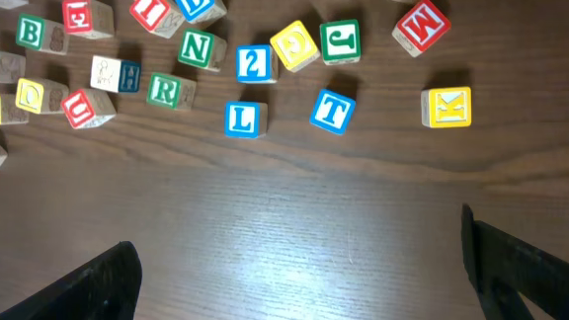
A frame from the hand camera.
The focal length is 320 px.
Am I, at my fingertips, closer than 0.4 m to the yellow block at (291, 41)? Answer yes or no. yes
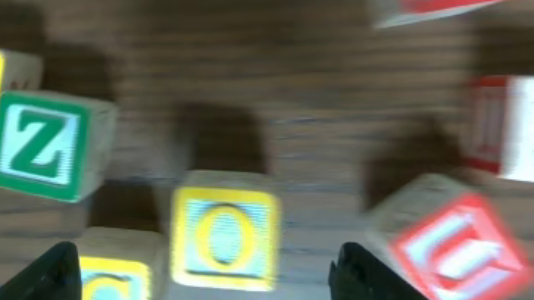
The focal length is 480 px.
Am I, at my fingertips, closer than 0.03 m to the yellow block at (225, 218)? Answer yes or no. no
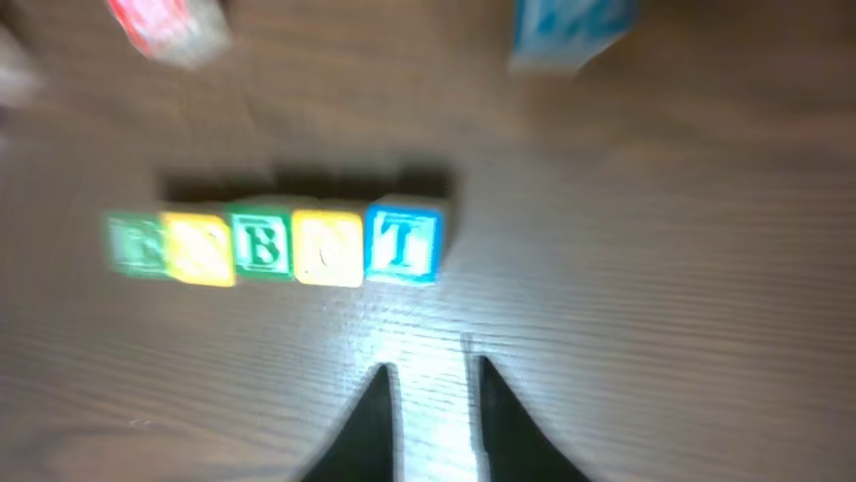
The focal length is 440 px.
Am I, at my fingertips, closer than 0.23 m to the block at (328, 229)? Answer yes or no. yes
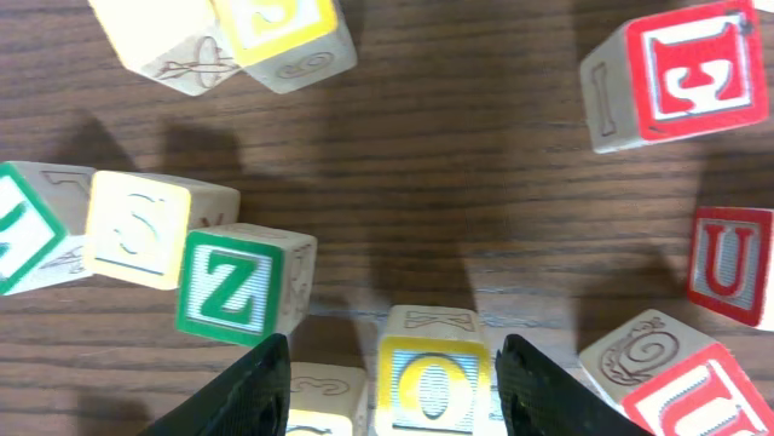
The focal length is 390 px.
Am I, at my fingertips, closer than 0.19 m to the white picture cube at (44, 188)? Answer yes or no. yes
